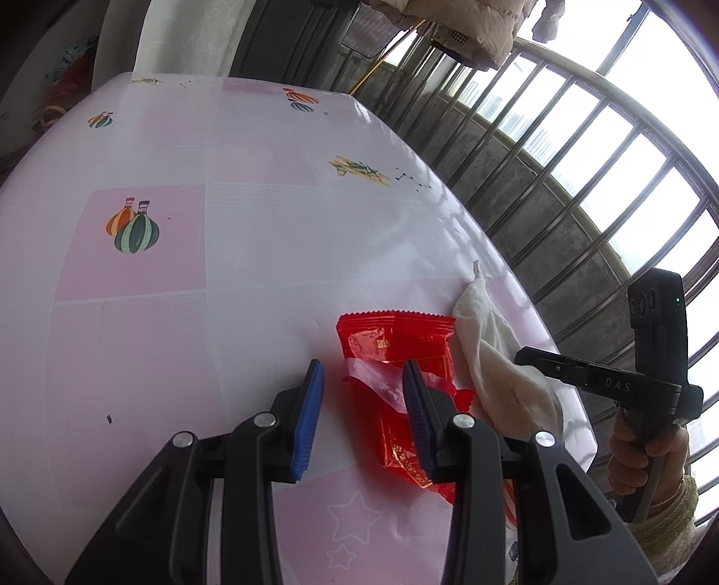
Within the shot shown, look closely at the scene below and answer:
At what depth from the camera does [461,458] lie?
0.066 m

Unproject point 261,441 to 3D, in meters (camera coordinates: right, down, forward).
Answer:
(-0.027, 0.038, 0.065)

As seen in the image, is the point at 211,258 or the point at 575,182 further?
the point at 575,182

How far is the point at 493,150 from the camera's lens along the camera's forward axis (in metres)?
0.871

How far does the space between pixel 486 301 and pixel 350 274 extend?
129 millimetres

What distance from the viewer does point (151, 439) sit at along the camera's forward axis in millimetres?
79

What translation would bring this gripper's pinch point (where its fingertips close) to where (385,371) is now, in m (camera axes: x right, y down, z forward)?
(0.012, -0.002, -0.001)

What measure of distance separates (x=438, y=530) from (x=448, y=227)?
0.936 ft

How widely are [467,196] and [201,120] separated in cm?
102.9

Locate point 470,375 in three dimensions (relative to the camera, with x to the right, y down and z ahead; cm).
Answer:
(7.8, 5.2, 18.2)

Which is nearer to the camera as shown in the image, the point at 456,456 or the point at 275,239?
the point at 456,456

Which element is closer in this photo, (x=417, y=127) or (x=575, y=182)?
(x=575, y=182)

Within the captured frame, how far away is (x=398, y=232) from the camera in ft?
0.797

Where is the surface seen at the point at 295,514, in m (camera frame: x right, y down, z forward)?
(-0.027, 0.089, 0.089)

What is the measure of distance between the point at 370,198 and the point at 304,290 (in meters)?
0.143

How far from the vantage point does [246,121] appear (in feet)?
0.848

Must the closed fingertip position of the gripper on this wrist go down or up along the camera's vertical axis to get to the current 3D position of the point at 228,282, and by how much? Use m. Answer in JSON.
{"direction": "up", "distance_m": 0.046}

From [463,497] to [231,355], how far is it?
0.111m

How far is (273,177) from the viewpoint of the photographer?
0.699 ft

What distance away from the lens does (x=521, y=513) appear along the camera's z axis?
51mm

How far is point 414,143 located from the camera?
1223mm

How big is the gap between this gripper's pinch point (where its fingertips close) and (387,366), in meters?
0.014

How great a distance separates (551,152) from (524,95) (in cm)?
26.7

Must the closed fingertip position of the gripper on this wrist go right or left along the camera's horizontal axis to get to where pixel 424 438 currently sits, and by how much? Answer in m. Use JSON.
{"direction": "right", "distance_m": 0.021}

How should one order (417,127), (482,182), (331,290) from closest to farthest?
(331,290), (482,182), (417,127)

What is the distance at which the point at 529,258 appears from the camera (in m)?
0.858

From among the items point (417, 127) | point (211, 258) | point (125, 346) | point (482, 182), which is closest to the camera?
point (125, 346)
